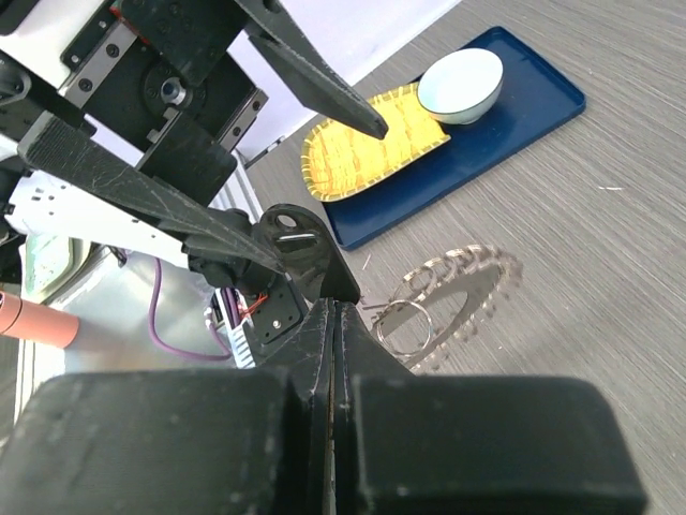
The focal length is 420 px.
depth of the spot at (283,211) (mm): 129
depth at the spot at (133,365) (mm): 670
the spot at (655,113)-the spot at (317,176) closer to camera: spot at (655,113)
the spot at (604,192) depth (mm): 455
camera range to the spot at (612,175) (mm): 459
